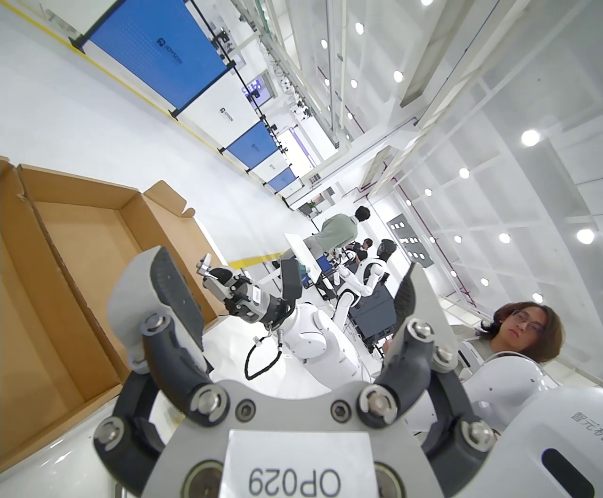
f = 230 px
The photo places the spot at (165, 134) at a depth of 2.54 meters.
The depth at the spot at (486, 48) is 2.80 meters.
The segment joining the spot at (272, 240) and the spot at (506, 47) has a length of 4.43 meters.
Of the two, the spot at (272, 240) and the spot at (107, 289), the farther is the spot at (272, 240).
